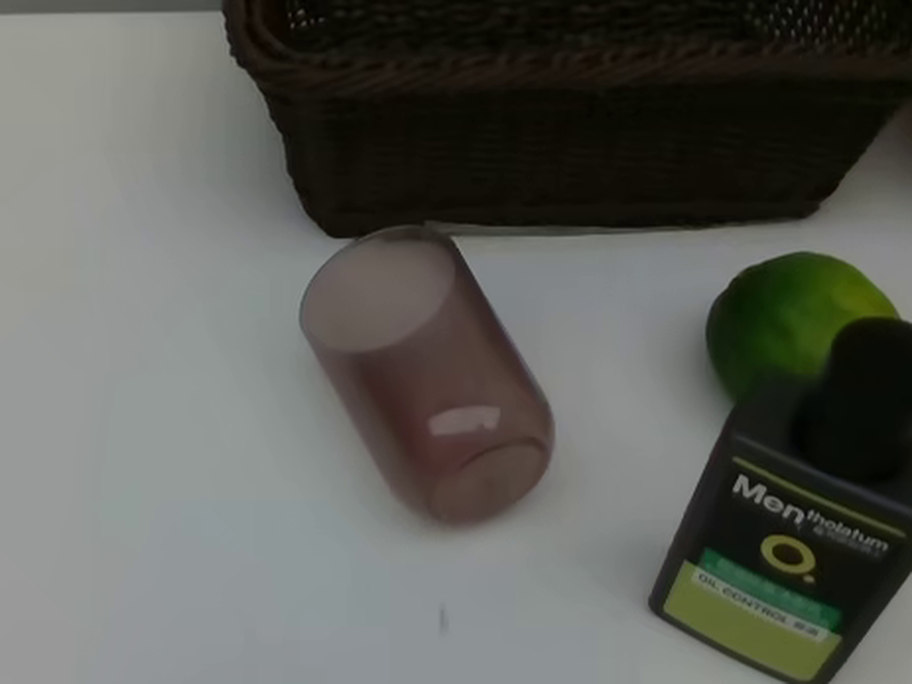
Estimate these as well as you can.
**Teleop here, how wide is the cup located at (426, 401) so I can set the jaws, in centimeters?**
5.7cm

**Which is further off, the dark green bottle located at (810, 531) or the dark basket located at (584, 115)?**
The dark basket

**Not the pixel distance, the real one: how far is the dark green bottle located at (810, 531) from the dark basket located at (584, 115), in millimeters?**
207mm

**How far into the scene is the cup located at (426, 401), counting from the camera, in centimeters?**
40.5cm

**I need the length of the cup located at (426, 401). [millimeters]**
112mm

